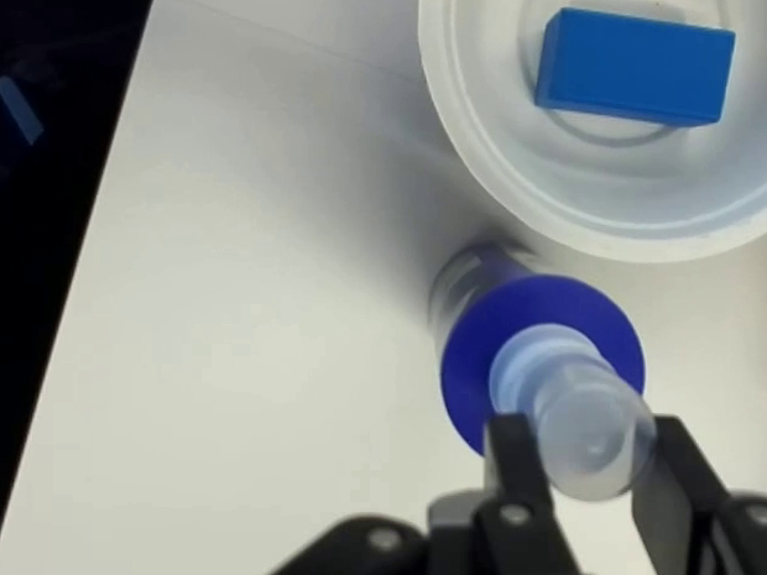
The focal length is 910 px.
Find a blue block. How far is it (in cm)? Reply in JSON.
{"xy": [637, 68], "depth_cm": 30.9}
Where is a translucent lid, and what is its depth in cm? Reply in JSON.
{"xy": [554, 383], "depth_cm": 18.1}
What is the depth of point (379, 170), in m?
0.347
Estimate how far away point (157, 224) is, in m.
0.348
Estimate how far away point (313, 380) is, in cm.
36.5
